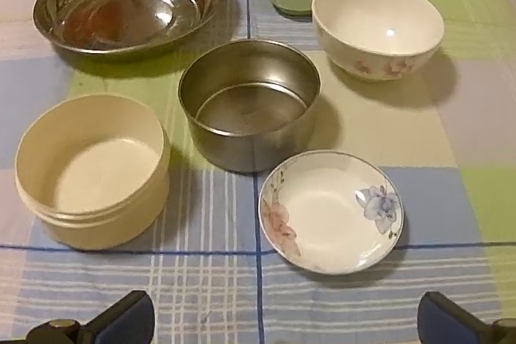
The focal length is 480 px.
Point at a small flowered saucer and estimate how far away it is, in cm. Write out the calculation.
Pixel: (331, 211)
Opposite edges: (258, 213), (404, 213)
Span in the image = 404 - 258 = 146 px
Physical span: about 10.6 cm
Distance from the camera = focal length * physical span / span in the image = 480 * 10.6 / 146 = 34.8 cm
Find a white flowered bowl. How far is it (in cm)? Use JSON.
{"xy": [377, 29], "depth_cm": 46.1}
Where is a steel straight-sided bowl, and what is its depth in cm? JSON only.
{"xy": [249, 103], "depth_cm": 42.8}
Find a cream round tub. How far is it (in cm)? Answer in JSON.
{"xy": [94, 172], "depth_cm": 37.3}
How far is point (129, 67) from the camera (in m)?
0.452
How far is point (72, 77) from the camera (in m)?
0.440
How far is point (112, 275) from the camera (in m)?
0.324
